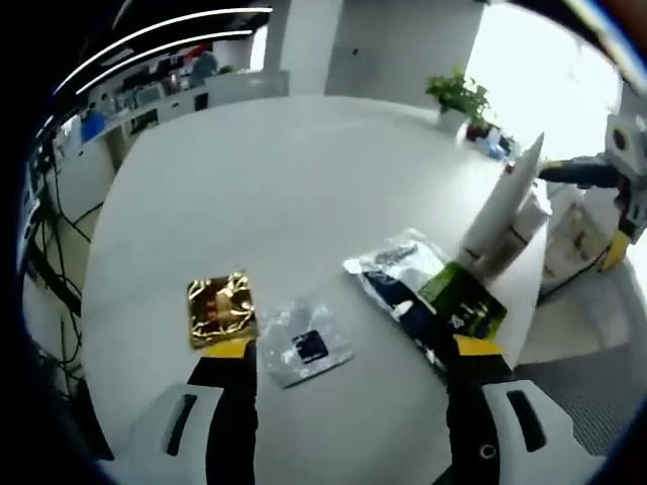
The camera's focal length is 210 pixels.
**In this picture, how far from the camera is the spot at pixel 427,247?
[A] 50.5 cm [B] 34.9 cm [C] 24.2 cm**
[C]

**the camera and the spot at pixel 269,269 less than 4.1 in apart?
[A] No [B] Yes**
[A]

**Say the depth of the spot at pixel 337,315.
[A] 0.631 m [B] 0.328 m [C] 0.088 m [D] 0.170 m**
[D]

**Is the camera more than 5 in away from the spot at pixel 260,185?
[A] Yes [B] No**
[A]

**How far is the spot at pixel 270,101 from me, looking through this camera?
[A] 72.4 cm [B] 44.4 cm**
[A]

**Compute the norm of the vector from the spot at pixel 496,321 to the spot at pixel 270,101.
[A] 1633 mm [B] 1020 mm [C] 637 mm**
[B]

